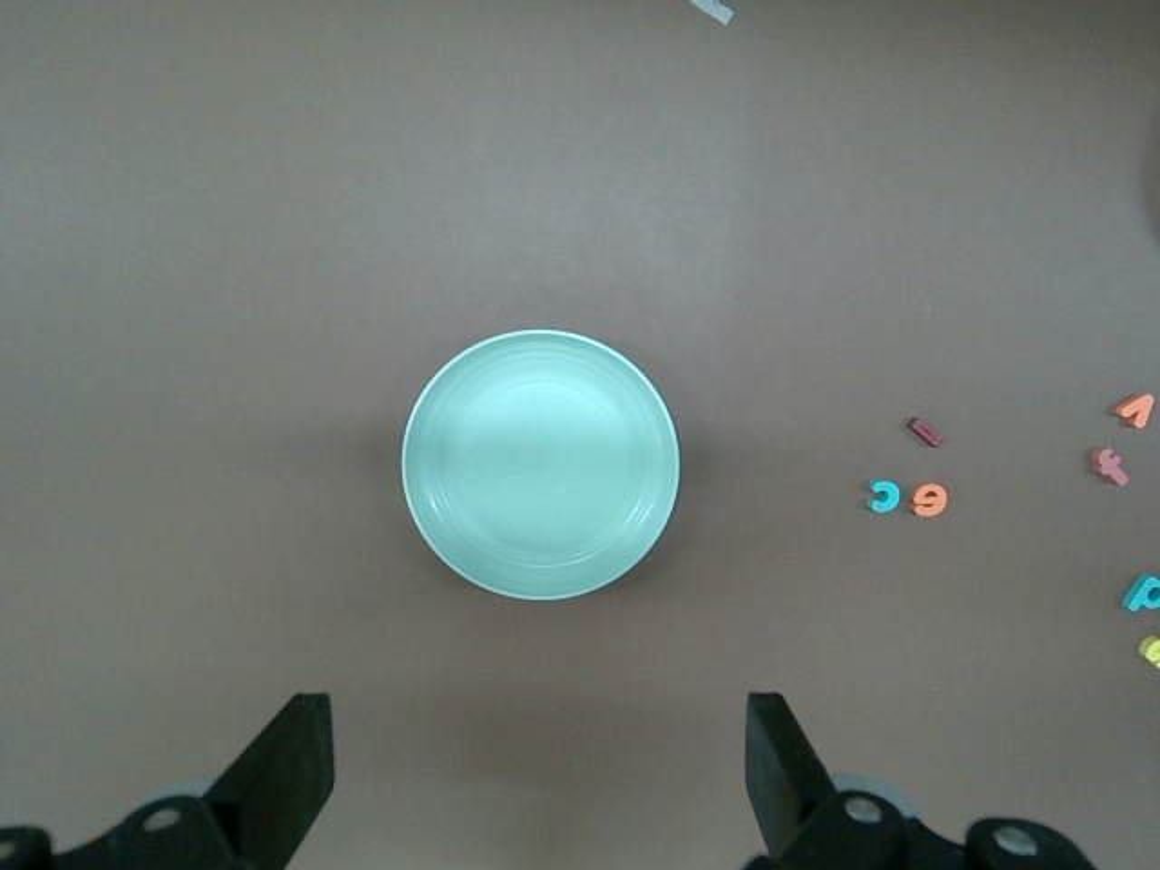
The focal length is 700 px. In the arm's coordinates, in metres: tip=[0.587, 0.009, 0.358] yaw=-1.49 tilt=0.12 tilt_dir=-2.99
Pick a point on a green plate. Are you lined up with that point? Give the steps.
Green plate: pixel (541, 461)
Where the gripper would land: (567, 427)
Offset right in the picture: about -0.020 m
Offset up in the picture: about -0.024 m
Picture right, in the arm's axes = (cos(yaw), sin(yaw)) = (cos(-1.49), sin(-1.49)) = (0.081, -0.997)
Picture up, in the arm's axes = (-sin(yaw), cos(yaw)) = (0.997, 0.081)
Move = offset right * picture right + offset up * picture up = -0.020 * (0.081, -0.997) + (-0.024) * (0.997, 0.081) = (-0.026, 0.018) m
New position = tip + move = (0.587, 0.009) + (-0.026, 0.018) = (0.561, 0.027) m
Distance to move = sqrt((-0.026)^2 + 0.018^2) = 0.032 m
Lined up (within 0.02 m)? 0.032 >= 0.02, so no
